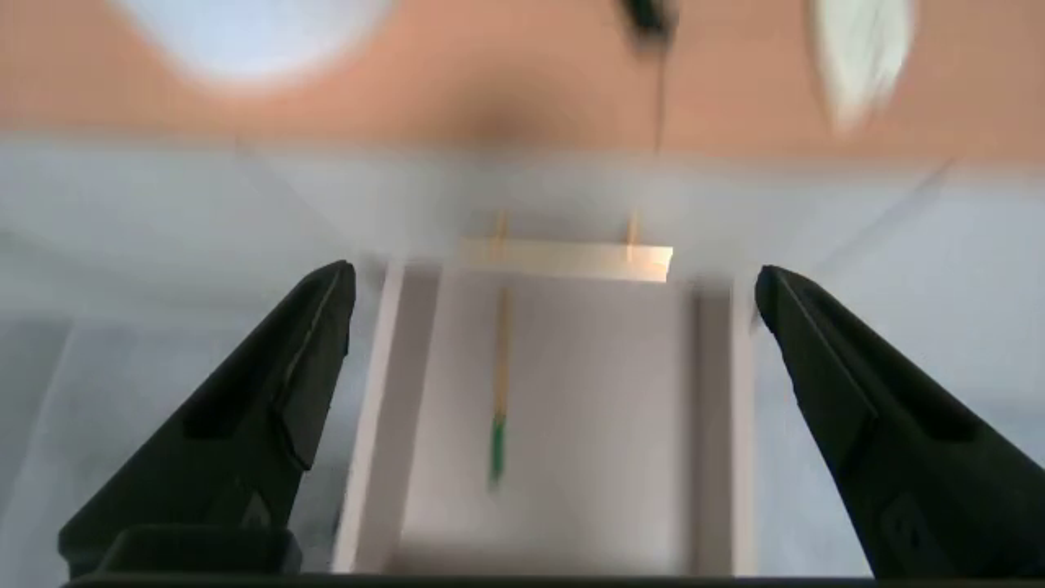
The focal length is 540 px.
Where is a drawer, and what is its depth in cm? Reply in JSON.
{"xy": [618, 498], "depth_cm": 59.2}
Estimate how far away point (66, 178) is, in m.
0.386
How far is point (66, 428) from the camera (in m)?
1.081
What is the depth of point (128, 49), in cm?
31.7
